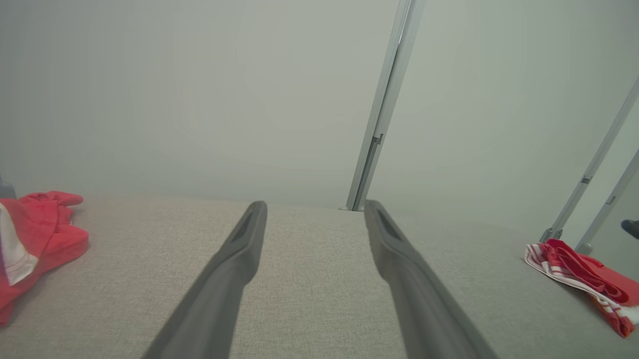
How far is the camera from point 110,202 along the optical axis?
1.238 feet

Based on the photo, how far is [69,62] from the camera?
50.8 centimetres

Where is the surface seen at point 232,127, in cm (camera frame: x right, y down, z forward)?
(-22.9, -17.0, 64.5)

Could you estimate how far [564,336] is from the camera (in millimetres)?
286

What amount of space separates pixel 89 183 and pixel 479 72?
45.41 inches

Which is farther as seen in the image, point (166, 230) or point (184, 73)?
point (184, 73)

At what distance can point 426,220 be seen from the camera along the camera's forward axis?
54.5 centimetres

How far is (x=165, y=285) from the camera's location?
0.809 ft

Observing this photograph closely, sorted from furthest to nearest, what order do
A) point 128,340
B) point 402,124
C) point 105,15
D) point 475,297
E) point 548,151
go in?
point 548,151
point 402,124
point 105,15
point 475,297
point 128,340

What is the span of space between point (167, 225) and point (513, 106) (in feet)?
3.365

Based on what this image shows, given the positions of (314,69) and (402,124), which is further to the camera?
(402,124)

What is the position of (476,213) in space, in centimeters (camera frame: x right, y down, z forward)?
(61.1, 8.8, 93.7)

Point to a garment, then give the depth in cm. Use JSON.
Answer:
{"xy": [584, 273], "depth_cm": 37.4}

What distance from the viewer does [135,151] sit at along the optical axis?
61.3cm

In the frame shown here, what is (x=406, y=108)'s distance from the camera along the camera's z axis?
28.98 inches

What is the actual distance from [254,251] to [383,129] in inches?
28.76

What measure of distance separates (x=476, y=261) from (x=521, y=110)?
692 millimetres

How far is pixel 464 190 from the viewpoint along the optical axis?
2.905ft
